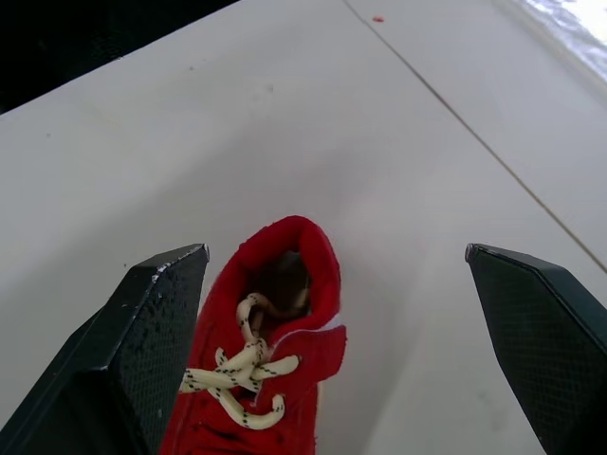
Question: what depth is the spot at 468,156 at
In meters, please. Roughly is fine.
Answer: approx. 0.24 m

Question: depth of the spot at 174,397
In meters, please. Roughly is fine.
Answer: approx. 0.08 m

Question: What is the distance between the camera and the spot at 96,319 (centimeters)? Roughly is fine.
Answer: approx. 6 cm

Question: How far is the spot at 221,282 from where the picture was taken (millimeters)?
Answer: approx. 147 mm

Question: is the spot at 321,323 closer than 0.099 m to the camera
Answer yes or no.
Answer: no

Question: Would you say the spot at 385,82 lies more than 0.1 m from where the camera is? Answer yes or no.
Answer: yes

